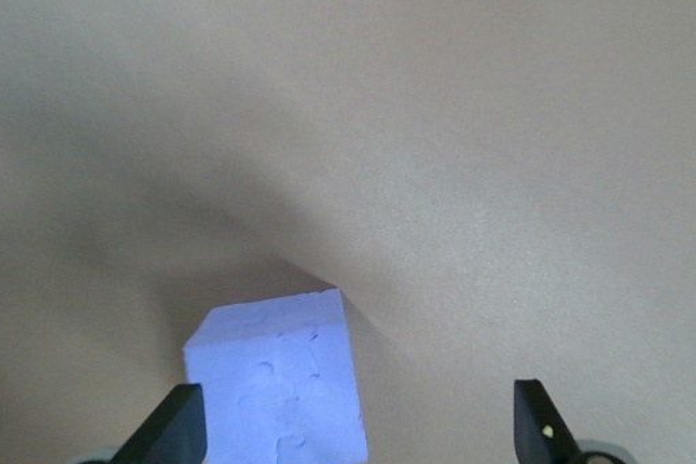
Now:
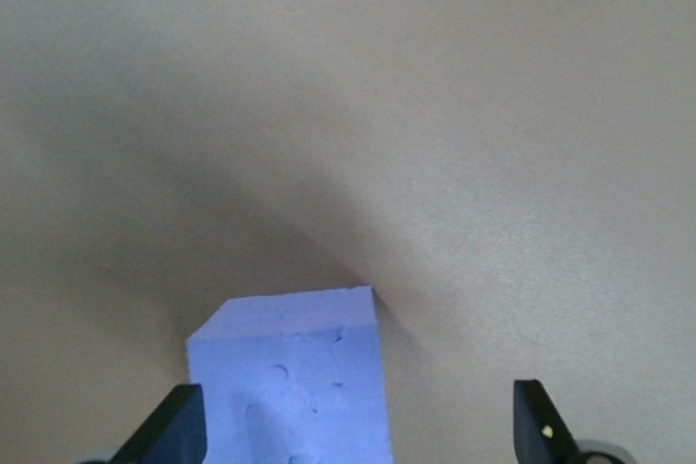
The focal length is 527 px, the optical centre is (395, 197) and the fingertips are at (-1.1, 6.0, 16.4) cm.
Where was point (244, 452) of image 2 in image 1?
[239, 438]
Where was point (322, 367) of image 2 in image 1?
[301, 361]
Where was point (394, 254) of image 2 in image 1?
[364, 255]
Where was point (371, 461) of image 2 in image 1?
[347, 438]
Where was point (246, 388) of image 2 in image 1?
[237, 383]
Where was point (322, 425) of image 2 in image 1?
[304, 410]
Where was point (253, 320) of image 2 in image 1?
[239, 325]
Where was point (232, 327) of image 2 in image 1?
[222, 332]
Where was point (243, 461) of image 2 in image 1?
[238, 446]
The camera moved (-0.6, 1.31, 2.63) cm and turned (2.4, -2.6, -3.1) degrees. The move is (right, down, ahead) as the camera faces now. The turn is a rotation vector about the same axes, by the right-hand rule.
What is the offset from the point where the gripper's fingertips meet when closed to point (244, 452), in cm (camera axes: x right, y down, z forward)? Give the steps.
In image 1: (239, 438)
Lens distortion: small
Without the rotation = (239, 438) rotated by (-2.4, 2.6, 3.1) degrees = (248, 454)
Disparity in x = 248 - 244 = 4 px, too small to triangulate
Estimated depth: about 17.5 cm
Right of the camera = (x - centre x) * depth / focal length = (244 - 395) * 17.5 / 527 = -5.0 cm
Down from the camera = (y - centre y) * depth / focal length = (452 - 197) * 17.5 / 527 = 8.5 cm
From the fingertips = (right, down, depth) - fingertips = (-5.0, 8.5, 17.5) - (-1.1, 6.0, 16.4) = (-3.9, 2.5, 1.1) cm
Is that point where the fingertips would close? no
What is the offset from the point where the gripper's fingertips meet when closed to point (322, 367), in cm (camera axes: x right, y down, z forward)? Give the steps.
In image 1: (301, 361)
Lens distortion: small
Without the rotation = (301, 361) rotated by (-2.4, 2.6, 3.1) degrees = (315, 379)
Disparity in y = 379 - 367 = 12 px
Pixels from centre = 379 - 197 = 182 px
Depth = (focal length * move down - pixels from centre * move ahead) / disparity = (527 * 1.31 - 182 * 2.63) / 12 = (690.37 - 478.66) / 12 = 211.71 / 12 = 17.6 cm
Right of the camera = (x - centre x) * depth / focal length = (322 - 395) * 17.6 / 527 = -2.4 cm
Down from the camera = (y - centre y) * depth / focal length = (367 - 197) * 17.6 / 527 = 5.7 cm
From the fingertips = (right, down, depth) - fingertips = (-2.4, 5.7, 17.6) - (-1.1, 6.0, 16.4) = (-1.3, -0.3, 1.2) cm
Is that point where the fingertips would close? maybe
